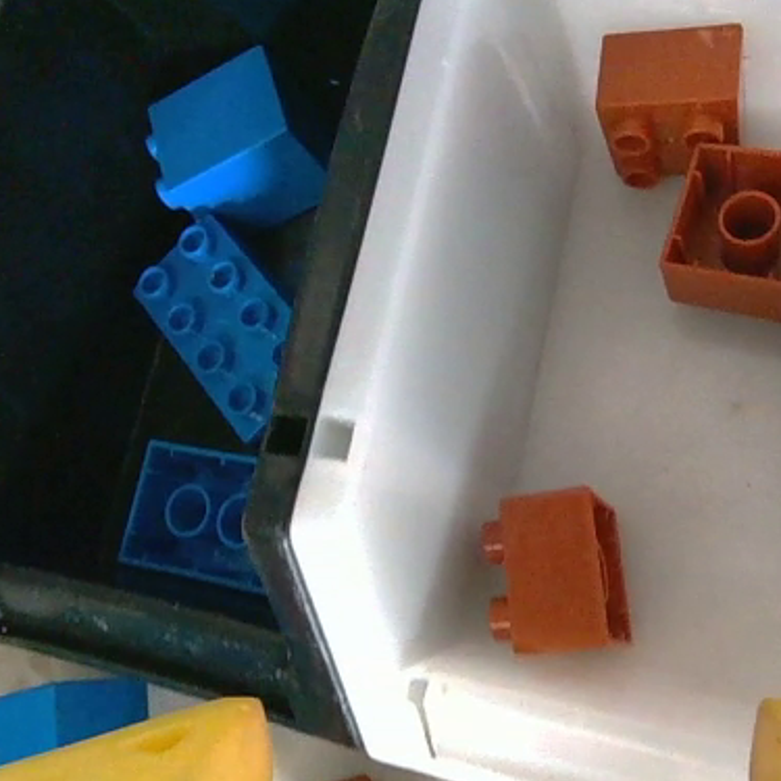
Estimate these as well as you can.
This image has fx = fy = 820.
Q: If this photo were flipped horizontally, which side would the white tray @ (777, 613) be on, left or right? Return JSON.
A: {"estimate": "left"}
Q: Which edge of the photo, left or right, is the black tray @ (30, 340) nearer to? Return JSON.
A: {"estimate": "left"}
